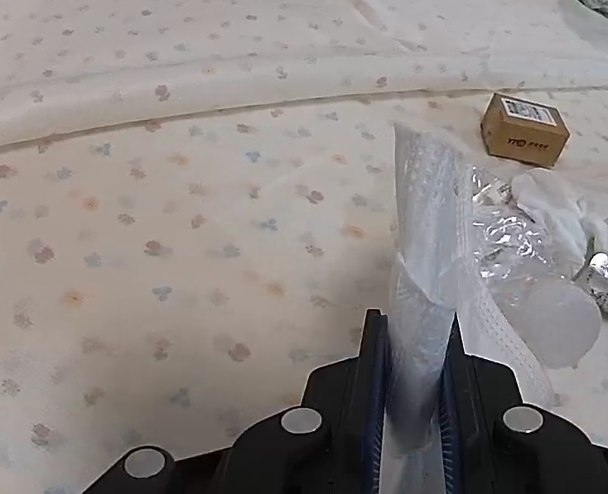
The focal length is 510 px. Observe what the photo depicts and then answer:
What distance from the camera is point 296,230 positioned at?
22.4 centimetres

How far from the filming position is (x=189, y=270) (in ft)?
0.661

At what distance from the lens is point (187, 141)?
0.797ft

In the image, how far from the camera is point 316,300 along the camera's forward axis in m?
0.204

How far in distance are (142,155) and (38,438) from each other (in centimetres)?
13.7

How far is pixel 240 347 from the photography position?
0.609 feet

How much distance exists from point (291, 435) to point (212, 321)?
118mm

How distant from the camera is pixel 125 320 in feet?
0.597

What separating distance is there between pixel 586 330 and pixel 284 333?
12.1cm

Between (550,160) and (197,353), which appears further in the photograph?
(550,160)

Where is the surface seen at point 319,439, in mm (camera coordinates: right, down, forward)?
(1, 30, 75)

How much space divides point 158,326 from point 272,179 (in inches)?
3.64

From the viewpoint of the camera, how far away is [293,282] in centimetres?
20.7

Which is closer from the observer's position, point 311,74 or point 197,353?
point 197,353

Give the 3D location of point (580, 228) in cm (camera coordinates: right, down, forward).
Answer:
(13.2, -0.7, 22.0)

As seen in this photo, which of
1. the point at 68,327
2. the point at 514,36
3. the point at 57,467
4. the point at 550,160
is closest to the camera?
the point at 57,467

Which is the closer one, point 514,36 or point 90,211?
point 90,211

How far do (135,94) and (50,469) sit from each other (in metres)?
0.168

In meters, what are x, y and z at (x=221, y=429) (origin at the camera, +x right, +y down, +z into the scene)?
(-0.030, 0.062, 0.165)

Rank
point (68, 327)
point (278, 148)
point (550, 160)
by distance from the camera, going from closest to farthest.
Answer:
1. point (68, 327)
2. point (278, 148)
3. point (550, 160)

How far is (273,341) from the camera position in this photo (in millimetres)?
190

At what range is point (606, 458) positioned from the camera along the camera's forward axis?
6.5cm

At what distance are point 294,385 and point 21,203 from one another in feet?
0.458
